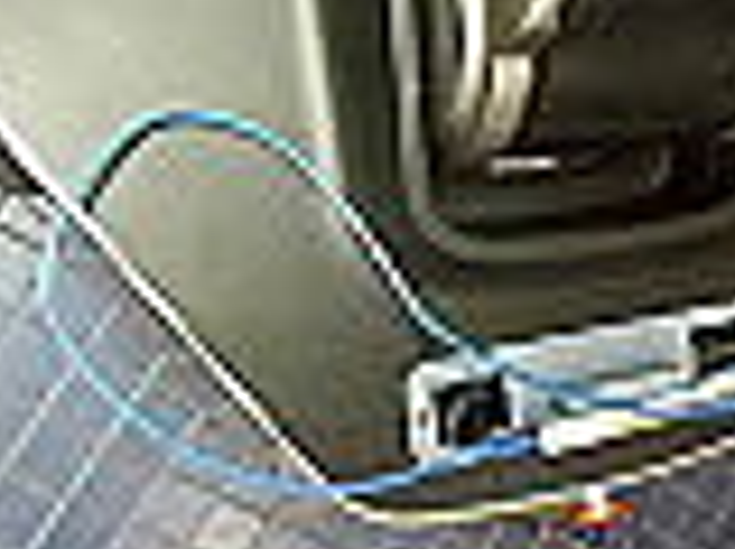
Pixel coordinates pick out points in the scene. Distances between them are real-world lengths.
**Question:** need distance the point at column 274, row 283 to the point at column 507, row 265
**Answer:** Best guess: 11.1 cm.

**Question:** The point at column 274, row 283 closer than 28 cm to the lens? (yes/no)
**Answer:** no

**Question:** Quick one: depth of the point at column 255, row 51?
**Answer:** Around 38.1 cm.

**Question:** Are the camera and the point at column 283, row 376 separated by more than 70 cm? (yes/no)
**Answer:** no

